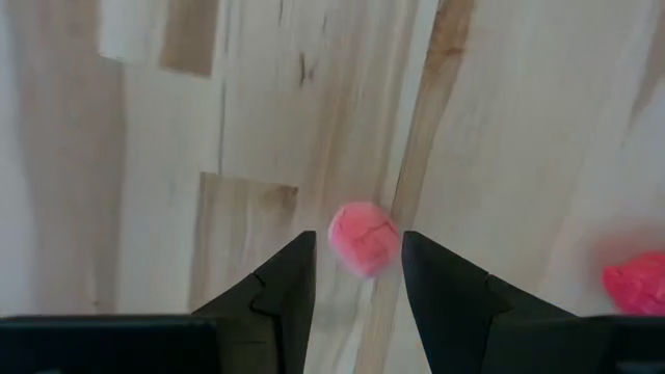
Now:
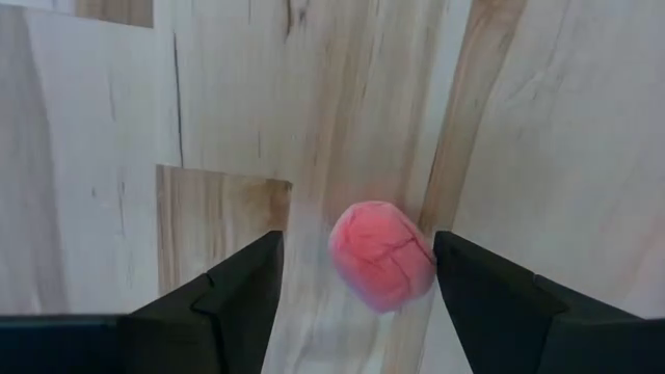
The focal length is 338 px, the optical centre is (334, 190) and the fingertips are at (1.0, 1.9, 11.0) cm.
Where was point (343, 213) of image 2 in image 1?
[337, 211]
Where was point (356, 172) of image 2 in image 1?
[345, 181]
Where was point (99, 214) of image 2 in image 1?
[153, 210]
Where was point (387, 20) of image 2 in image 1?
[367, 80]
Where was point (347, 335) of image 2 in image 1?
[336, 307]
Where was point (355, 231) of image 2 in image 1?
[346, 223]
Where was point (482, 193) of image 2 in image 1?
[435, 197]
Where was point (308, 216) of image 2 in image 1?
[309, 212]
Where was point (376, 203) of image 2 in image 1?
[361, 203]
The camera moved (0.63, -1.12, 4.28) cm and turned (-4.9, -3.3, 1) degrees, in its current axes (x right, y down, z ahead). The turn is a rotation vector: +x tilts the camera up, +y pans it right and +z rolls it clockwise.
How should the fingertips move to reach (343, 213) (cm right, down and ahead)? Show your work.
In image 1: (337, 211)
Lens distortion: small
With the camera's turn undone = (337, 211) rotated by (4.9, 3.3, -1) degrees = (357, 182)
Parallax in y = 182 - 213 = -31 px
Pixels from centre = 182 - 190 = -8 px
Depth = (focal length * move down - pixels from centre * move ahead) / parallax = (338 * (-1.12) - (-8) * 4.28) / (-31) = (-378.56 - (-34.24)) / (-31) = -344.32 / (-31) = 11.1 cm
Right of the camera = (x - centre x) * depth / focal length = (343 - 334) * 11.1 / 338 = 0.3 cm
Down from the camera = (y - centre y) * depth / focal length = (213 - 190) * 11.1 / 338 = 0.8 cm
From the fingertips = (right, down, depth) - fingertips = (0.3, 0.8, 11.1) - (1.0, 1.9, 11.0) = (-0.7, -1.1, 0.1) cm
Between the fingers? maybe
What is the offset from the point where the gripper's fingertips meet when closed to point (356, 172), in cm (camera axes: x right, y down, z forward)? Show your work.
In image 1: (345, 181)
Lens distortion: small
With the camera's turn undone = (345, 181) rotated by (4.9, 3.3, -1) degrees = (364, 151)
Parallax in y = 151 - 172 = -21 px
Pixels from centre = 151 - 190 = -39 px
Depth = (focal length * move down - pixels from centre * move ahead) / parallax = (338 * (-1.12) - (-39) * 4.28) / (-21) = (-378.56 - (-166.92)) / (-21) = -211.64 / (-21) = 10.1 cm
Right of the camera = (x - centre x) * depth / focal length = (356 - 334) * 10.1 / 338 = 0.7 cm
Down from the camera = (y - centre y) * depth / focal length = (172 - 190) * 10.1 / 338 = -0.5 cm
From the fingertips = (right, down, depth) - fingertips = (0.7, -0.5, 10.1) - (1.0, 1.9, 11.0) = (-0.3, -2.4, -0.9) cm
Between the fingers? no
